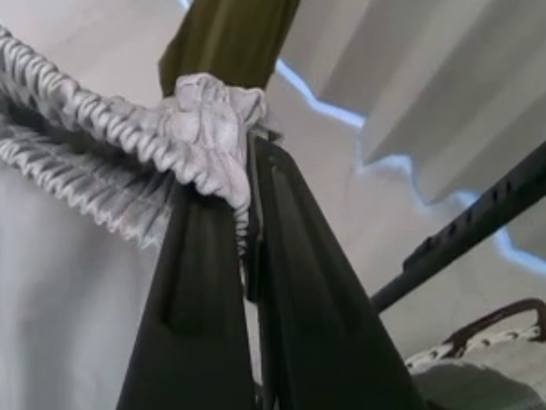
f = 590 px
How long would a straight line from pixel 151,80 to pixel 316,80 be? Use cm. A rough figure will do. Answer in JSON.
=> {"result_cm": 40}
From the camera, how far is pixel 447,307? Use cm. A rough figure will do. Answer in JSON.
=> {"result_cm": 132}
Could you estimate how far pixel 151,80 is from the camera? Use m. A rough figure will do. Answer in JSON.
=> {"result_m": 1.36}
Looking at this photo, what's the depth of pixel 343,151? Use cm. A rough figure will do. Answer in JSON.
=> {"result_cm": 145}
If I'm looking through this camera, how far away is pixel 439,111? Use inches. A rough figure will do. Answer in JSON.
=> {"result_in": 51}
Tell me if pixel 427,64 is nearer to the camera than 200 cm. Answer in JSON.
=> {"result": true}
